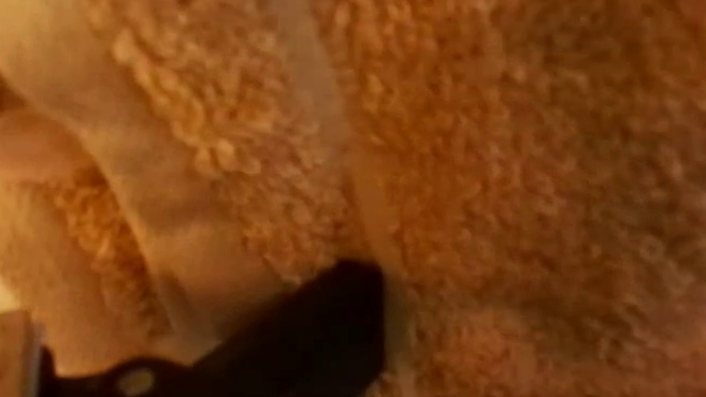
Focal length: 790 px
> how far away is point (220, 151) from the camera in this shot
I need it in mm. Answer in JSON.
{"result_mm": 126}
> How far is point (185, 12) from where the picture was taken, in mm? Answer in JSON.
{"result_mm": 115}
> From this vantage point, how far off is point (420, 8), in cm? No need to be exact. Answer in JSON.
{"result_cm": 12}
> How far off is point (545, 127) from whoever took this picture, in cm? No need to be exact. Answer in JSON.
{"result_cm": 12}
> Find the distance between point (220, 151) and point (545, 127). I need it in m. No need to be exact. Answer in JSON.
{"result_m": 0.05}
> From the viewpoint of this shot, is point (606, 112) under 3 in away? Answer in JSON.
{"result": false}
